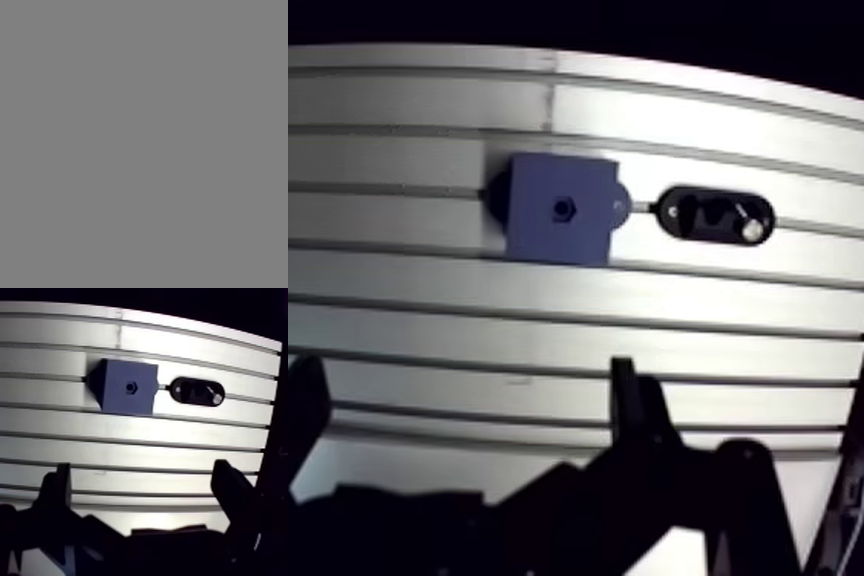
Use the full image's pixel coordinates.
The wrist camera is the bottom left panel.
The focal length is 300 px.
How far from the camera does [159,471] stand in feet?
1.779

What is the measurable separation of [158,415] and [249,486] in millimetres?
375

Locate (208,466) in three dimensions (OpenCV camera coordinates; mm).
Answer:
(127, 65, 560)

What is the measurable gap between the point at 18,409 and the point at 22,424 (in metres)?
0.026

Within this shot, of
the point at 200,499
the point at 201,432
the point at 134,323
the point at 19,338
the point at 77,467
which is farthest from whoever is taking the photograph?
the point at 200,499

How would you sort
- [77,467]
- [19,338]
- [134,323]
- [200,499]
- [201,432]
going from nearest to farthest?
[19,338] < [134,323] < [77,467] < [201,432] < [200,499]

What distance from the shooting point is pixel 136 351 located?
0.471 m

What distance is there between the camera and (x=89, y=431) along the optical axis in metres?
0.488

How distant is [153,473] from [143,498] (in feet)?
0.178

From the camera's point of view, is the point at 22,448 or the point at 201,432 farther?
the point at 201,432

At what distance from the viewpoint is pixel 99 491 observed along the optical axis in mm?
525

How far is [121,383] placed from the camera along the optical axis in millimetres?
410

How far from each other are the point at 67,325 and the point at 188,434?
11.08 inches

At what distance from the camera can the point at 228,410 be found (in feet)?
1.768

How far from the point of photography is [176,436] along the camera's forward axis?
0.528m

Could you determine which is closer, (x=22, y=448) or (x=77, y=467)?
(x=22, y=448)

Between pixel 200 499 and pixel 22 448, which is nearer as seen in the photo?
pixel 22 448

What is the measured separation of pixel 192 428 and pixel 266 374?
0.193 meters

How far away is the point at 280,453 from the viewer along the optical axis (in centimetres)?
179.7

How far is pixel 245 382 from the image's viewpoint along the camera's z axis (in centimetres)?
53.3

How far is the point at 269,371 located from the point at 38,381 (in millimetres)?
434

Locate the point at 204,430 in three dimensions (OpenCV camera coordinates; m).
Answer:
(0.113, -0.004, 0.538)

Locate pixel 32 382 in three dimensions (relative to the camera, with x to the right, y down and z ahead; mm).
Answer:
(-178, -81, 446)
